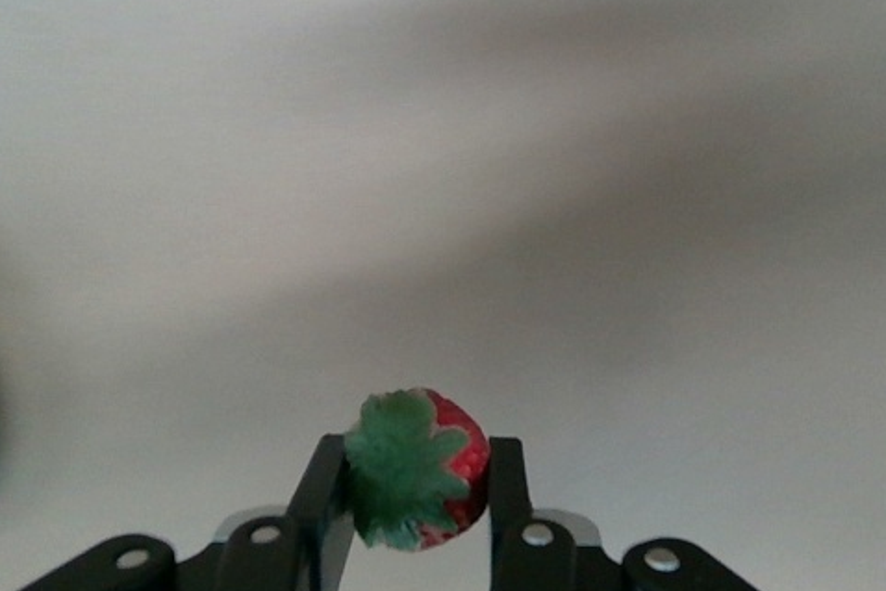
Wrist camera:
width of the strawberry?
I'd put it at 2.8 cm.
